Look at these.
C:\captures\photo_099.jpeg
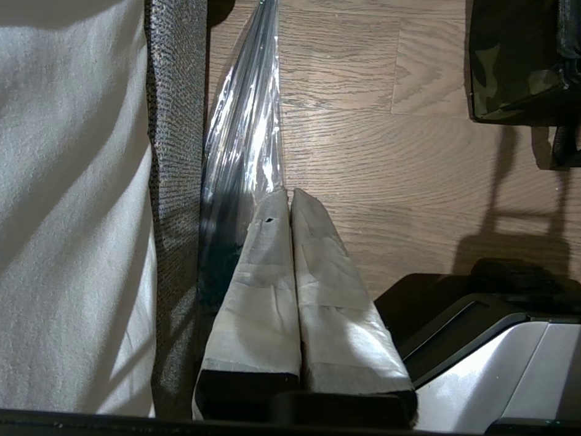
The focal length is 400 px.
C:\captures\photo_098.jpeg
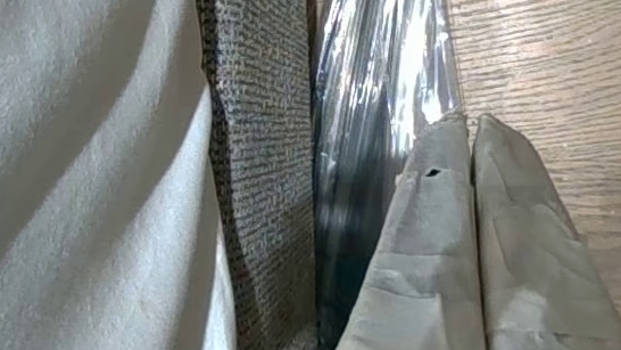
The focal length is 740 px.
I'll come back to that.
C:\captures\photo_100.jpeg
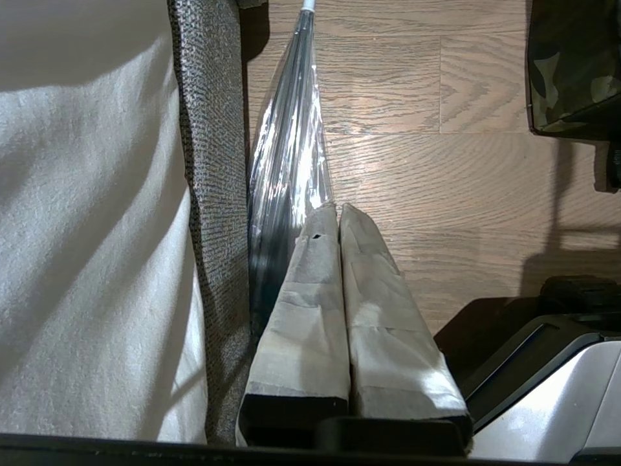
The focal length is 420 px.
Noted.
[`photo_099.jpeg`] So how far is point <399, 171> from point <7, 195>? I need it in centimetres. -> 55.9 cm.
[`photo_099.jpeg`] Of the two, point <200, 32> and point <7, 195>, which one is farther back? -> Point <200, 32>.
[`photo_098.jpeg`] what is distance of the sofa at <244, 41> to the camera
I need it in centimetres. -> 32.2 cm.
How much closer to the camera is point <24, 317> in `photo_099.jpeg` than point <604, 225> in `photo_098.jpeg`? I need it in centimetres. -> 45.7 cm.
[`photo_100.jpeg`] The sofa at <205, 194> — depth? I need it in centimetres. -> 30.8 cm.
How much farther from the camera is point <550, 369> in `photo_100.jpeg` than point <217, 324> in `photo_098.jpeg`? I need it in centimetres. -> 14.2 cm.
